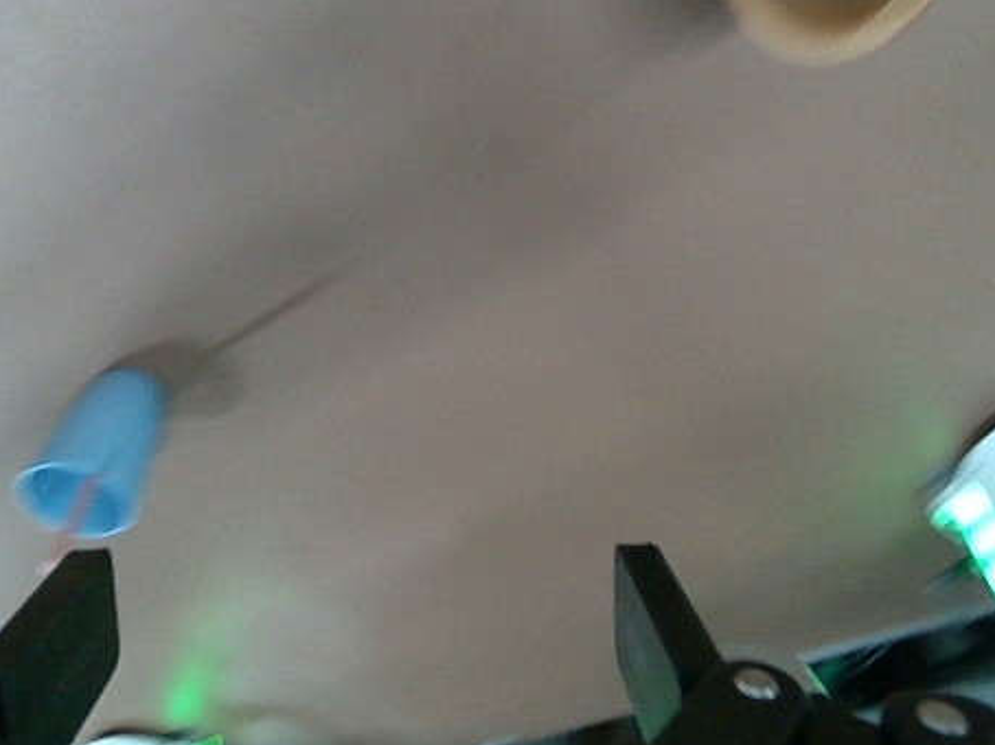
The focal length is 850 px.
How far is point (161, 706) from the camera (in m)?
0.971
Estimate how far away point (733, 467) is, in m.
0.651
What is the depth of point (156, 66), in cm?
48.8
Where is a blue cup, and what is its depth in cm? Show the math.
Pixel: (104, 441)
Edges: (53, 528), (164, 384)
Span in the image = √((164 − 53)² + (528 − 384)²) = 182 px
True span ≈ 12.4 cm
Distance = focal length × true span / span in the image = 850 × 12.4 / 182 = 57.9 cm
